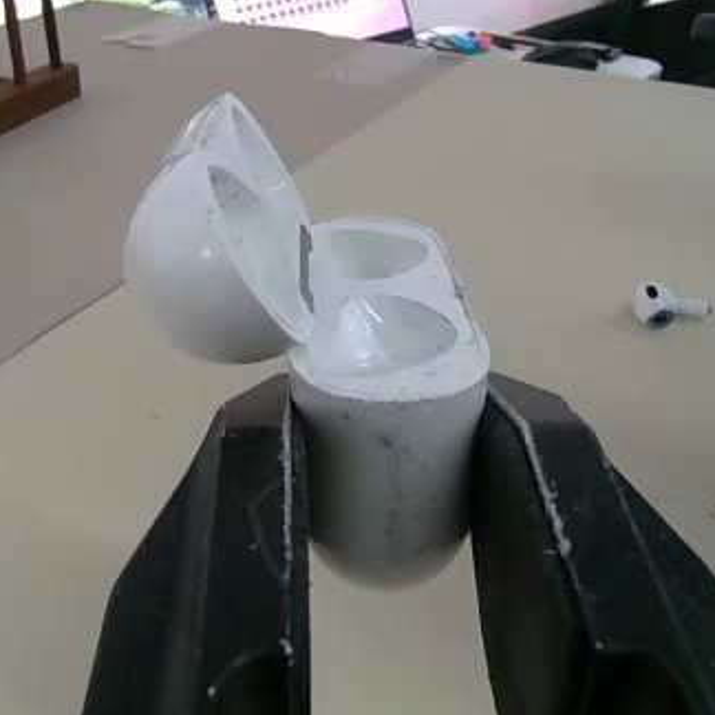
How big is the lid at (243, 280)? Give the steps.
Physical size ≈ 2.2 cm
Edges: (166, 164), (287, 346)
Size in the image = √((287 - 166)² + (346 - 164)²) = 219 px
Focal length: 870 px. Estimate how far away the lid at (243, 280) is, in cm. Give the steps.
Distance = focal length × physical size / size in the image = 870 × 2.2 / 219 = 8.7 cm
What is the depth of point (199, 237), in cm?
8.4
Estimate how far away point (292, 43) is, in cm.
66.2
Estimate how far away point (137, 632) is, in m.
0.065
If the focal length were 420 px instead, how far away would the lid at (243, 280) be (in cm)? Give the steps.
Distance = focal length × physical size / size in the image = 420 × 2.2 / 219 = 4.2 cm
